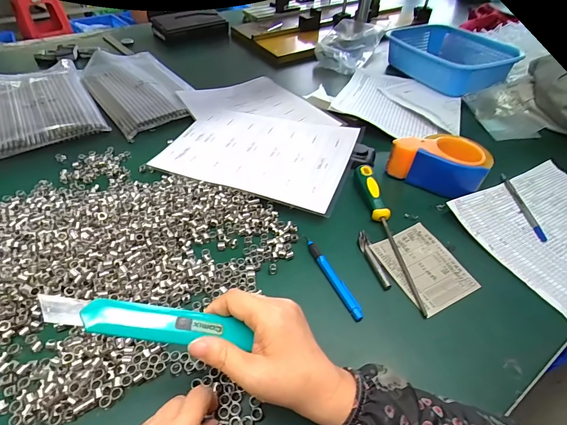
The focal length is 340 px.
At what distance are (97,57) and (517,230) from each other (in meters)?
0.933

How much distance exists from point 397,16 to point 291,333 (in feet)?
4.183

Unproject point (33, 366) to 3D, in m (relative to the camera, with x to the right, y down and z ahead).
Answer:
(-0.240, 0.148, 0.323)

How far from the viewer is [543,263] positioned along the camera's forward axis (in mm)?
444

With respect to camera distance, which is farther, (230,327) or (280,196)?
(280,196)

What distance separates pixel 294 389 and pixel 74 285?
28.3 centimetres

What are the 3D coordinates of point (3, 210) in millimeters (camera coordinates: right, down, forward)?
(-390, -3, 469)

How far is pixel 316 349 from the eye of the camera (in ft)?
0.843

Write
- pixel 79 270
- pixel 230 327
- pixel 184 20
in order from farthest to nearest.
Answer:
1. pixel 184 20
2. pixel 79 270
3. pixel 230 327

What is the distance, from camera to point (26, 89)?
69.7 centimetres

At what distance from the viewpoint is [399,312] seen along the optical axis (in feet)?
1.278

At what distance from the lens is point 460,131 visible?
66.4 centimetres

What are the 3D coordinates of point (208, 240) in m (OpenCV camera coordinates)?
(-0.100, 0.037, 0.446)

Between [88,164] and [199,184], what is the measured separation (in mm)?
199

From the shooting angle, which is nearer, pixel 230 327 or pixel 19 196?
pixel 230 327

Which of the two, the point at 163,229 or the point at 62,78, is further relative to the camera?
the point at 62,78

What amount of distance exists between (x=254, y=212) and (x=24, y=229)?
0.303 meters

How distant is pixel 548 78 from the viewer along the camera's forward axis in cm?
68.6

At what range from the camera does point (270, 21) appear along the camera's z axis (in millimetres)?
1073

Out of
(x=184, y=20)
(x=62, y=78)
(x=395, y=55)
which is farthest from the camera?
(x=184, y=20)

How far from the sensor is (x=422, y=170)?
52.4 centimetres

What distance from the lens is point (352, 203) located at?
500mm

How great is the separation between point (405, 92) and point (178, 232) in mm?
632
